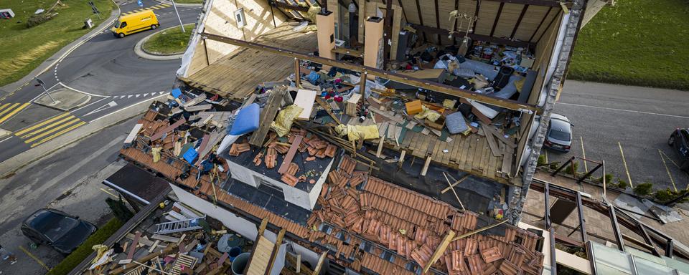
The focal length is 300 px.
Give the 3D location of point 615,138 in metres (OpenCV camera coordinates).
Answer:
(23.04, 0.09, 25.19)

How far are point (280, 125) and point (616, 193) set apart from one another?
2277 centimetres

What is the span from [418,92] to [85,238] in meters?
23.0

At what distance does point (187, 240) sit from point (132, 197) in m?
7.66

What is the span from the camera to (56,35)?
46.2 metres

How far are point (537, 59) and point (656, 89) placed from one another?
25.6m

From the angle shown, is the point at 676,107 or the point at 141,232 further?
the point at 676,107

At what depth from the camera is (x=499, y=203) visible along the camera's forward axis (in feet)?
36.7

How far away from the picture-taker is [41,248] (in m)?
20.4

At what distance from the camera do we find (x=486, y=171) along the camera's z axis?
37.8 feet

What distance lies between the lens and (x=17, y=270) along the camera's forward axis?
1927 cm

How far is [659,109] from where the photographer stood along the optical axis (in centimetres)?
2780

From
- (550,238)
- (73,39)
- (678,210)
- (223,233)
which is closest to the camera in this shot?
(550,238)

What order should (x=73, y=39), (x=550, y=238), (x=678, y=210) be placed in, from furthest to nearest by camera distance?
(x=73, y=39) > (x=678, y=210) > (x=550, y=238)

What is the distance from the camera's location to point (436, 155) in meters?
12.2

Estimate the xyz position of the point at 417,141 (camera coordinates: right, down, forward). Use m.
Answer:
(3.13, 0.17, 12.74)

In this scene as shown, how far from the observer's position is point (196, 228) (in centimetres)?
1524

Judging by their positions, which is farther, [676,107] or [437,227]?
[676,107]

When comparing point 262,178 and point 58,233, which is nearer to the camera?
point 262,178

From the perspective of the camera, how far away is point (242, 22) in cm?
2155

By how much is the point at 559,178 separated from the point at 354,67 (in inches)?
693

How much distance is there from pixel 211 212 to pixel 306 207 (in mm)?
6157

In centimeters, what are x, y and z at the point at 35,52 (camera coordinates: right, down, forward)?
(-4353, -1198, 4172)
